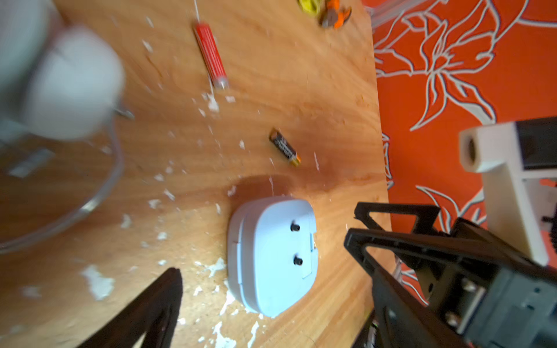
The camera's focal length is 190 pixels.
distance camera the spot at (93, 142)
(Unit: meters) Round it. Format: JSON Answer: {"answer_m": 0.12}
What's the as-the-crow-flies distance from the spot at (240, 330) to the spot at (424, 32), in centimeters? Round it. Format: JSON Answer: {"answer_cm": 79}
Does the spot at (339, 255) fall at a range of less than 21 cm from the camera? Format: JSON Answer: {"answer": false}
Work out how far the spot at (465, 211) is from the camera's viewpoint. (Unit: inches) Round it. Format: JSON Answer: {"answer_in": 20}
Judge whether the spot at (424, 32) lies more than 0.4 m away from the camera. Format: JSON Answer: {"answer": true}
